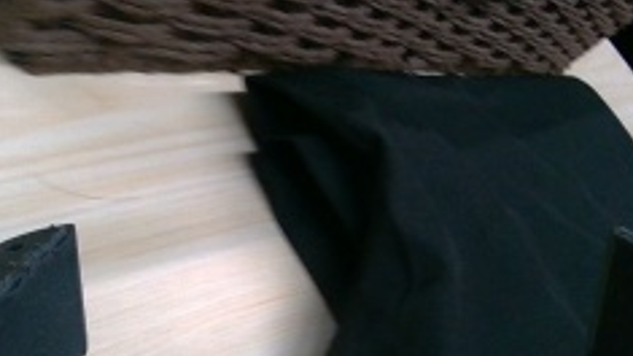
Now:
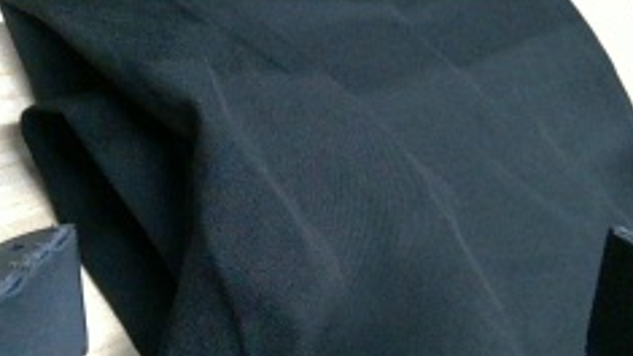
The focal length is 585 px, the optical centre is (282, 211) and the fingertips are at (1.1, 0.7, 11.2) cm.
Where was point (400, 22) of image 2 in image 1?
[473, 104]
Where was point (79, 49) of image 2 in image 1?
[301, 104]
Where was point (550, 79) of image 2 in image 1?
[586, 151]
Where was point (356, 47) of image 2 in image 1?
[449, 117]
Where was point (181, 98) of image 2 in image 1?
[371, 133]
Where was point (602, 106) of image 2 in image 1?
[626, 173]
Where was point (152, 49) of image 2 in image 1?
[347, 105]
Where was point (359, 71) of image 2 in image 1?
[453, 133]
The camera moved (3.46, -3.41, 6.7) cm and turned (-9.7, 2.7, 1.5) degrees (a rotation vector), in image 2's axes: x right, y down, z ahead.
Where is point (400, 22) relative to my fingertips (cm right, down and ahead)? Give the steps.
Same point in image 1: (473, 104)
Lens distortion: small
With the camera's turn undone = (473, 104) rotated by (9.7, -2.7, -1.5) degrees = (447, -5)
Parallax in x = 447 − 400 = 47 px
Pixels from centre = 447 − 282 = 165 px
Depth = (focal length × move right − pixels from centre × move ahead) ÷ parallax = (585 × 3.46 − 165 × 6.7) ÷ 47 = (2024.1 − 1105.5) ÷ 47 = 918.6 ÷ 47 = 19.5 cm
Right of the camera = (x − centre x) × depth ÷ focal length = (400 − 282) × 19.5 ÷ 585 = 3.9 cm
Down from the camera = (y − centre y) × depth ÷ focal length = (22 − 211) × 19.5 ÷ 585 = -6.3 cm
Offset = (right, down, depth) − fingertips = (3.9, -6.3, 19.5) − (1.1, 0.7, 11.2) = (2.8, -7.0, 8.3) cm
Between the fingers? no
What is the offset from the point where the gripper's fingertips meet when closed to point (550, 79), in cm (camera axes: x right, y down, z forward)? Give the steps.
Same point in image 1: (586, 151)
Lens distortion: small
With the camera's turn undone = (586, 151) rotated by (9.7, -2.7, -1.5) degrees = (558, 43)
Parallax in y = 43 − 79 = -36 px
Pixels from centre = 43 − 211 = -168 px
Depth = (focal length × move down − pixels from centre × move ahead) ÷ parallax = (585 × (-3.41) − (-168) × 6.7) ÷ (-36) = (-1994.85 − (-1125.6)) ÷ (-36) = -869.25 ÷ (-36) = 24.1 cm
Right of the camera = (x − centre x) × depth ÷ focal length = (550 − 282) × 24.1 ÷ 585 = 11.0 cm
Down from the camera = (y − centre y) × depth ÷ focal length = (79 − 211) × 24.1 ÷ 585 = -5.4 cm
Offset = (right, down, depth) − fingertips = (11.0, -5.4, 24.1) − (1.1, 0.7, 11.2) = (9.9, -6.1, 12.9) cm
Between the fingers? no
